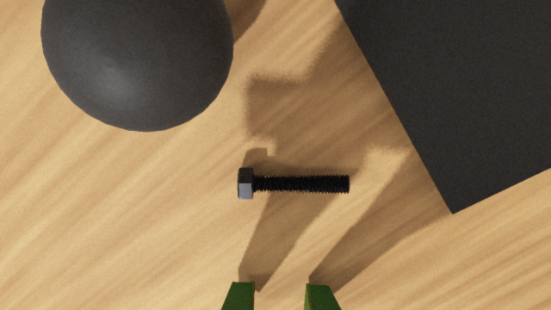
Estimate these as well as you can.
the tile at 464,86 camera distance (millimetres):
108
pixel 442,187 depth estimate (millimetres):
122
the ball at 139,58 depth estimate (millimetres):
73
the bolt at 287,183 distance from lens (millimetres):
120
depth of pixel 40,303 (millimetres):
152
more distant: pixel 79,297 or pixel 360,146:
pixel 79,297
